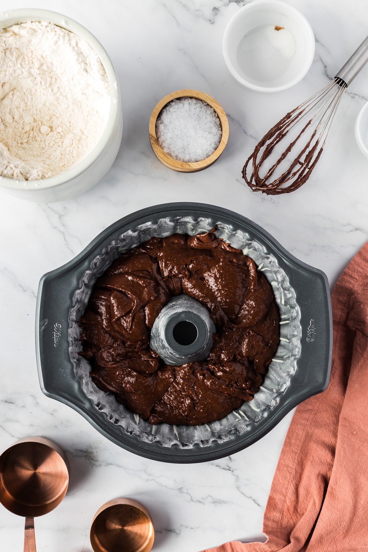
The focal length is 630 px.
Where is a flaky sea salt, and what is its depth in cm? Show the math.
Position in the image: (189, 129)
Endpoints: (162, 111), (216, 149)
Span in the image = √((216 - 162)² + (149 - 111)²) = 66 px
True span ≈ 7.2 cm
Distance from the camera = focal length × true span / span in the image = 630 × 7.2 / 66 = 68.7 cm
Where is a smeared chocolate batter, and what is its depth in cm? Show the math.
Position in the image: (140, 308)
Endpoints: (86, 358), (273, 298)
Span in the image = √((273 - 86)² + (358 - 298)²) = 196 px
True span ≈ 19.7 cm
Distance from the camera = focal length × true span / span in the image = 630 × 19.7 / 196 = 63.3 cm
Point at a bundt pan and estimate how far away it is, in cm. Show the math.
Position in the image: (283, 371)
Endpoints: (36, 338), (331, 335)
Span in the image = √((331 - 36)² + (338 - 335)²) = 295 px
True span ≈ 28.4 cm
Distance from the camera = focal length × true span / span in the image = 630 × 28.4 / 295 = 60.7 cm
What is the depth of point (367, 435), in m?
0.724
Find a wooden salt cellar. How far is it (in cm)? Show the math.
Position in the image: (182, 164)
Endpoints: (179, 171), (197, 90)
Span in the image = √((197 - 179)² + (171 - 90)²) = 83 px
True span ≈ 9.0 cm
Distance from the camera = focal length × true span / span in the image = 630 × 9.0 / 83 = 68.3 cm
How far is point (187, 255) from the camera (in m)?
0.633
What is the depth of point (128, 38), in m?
0.711
